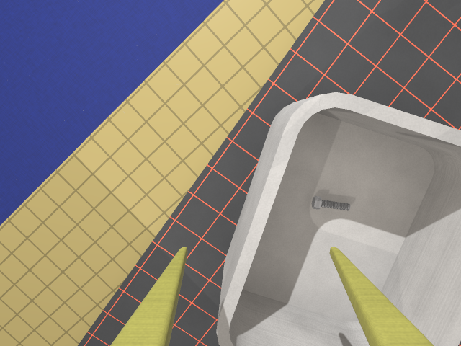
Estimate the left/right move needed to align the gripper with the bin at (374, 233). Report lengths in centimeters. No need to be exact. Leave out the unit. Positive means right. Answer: +9
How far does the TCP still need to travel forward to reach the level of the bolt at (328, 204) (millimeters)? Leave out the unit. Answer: 79
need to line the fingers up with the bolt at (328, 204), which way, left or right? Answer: right
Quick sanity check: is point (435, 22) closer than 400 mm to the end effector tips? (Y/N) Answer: Y
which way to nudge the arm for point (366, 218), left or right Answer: right
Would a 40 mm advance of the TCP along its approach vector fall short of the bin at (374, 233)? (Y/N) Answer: Y
